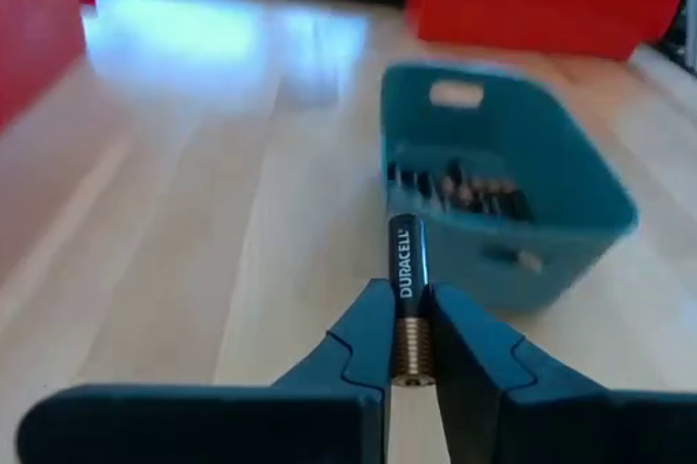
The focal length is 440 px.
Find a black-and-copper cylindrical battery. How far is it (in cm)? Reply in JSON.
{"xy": [409, 259], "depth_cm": 9.9}
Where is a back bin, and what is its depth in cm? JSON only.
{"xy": [469, 115], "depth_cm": 28.9}
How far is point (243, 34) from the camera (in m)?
0.424
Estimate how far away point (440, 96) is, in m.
0.291
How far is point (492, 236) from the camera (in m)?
0.160
